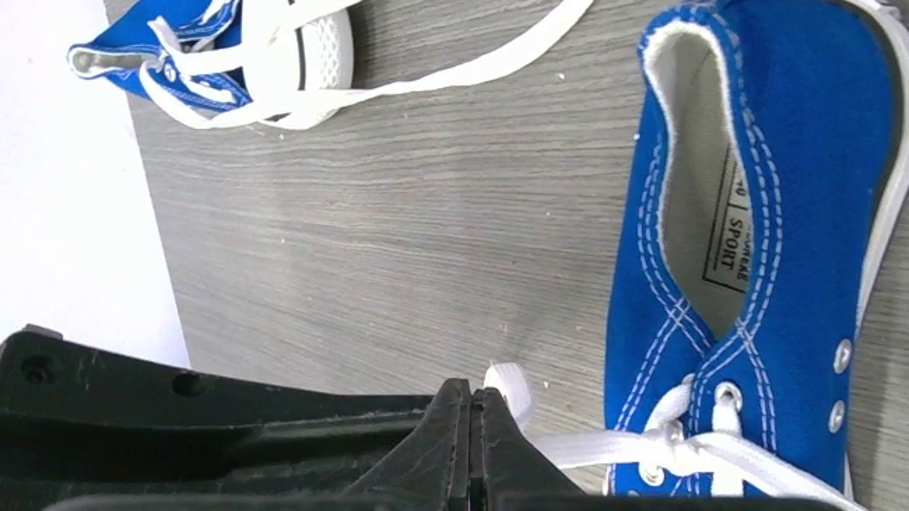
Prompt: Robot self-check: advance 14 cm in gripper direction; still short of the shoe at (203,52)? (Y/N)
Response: Y

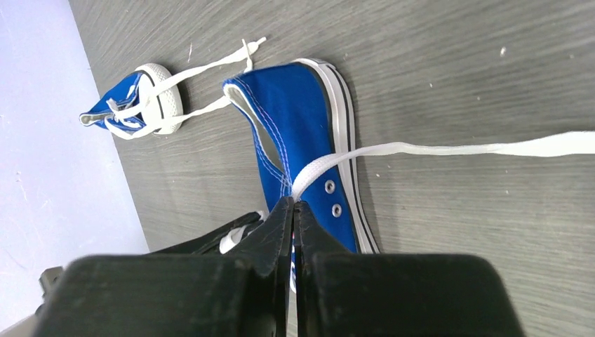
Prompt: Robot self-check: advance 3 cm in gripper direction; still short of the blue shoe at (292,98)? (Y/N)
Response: Y

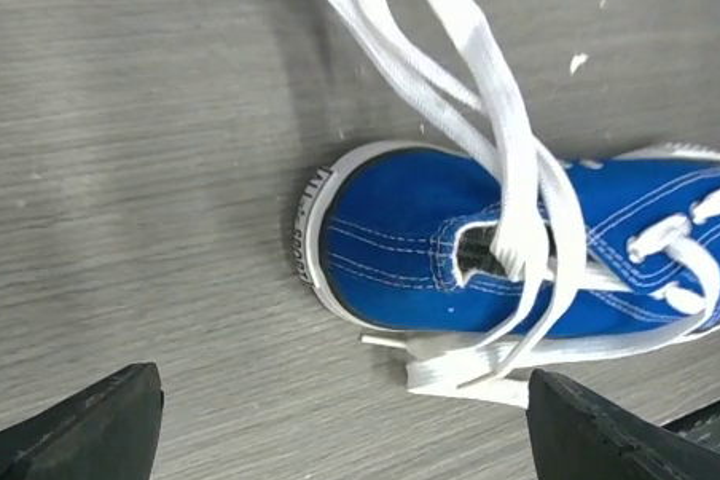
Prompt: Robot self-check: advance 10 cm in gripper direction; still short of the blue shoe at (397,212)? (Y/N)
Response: N

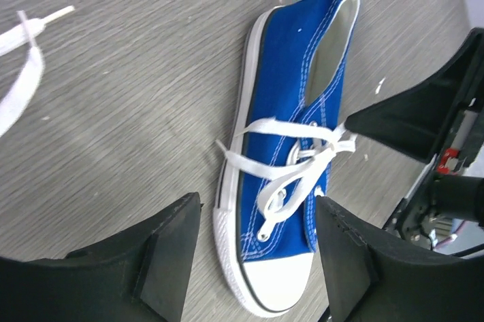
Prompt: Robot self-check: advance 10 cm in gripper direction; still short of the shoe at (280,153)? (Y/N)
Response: N

